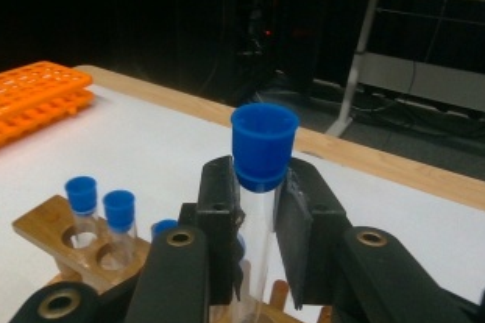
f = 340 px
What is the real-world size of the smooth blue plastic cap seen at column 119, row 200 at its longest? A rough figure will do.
2 cm
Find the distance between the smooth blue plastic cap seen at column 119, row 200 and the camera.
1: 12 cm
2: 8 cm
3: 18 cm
3: 18 cm
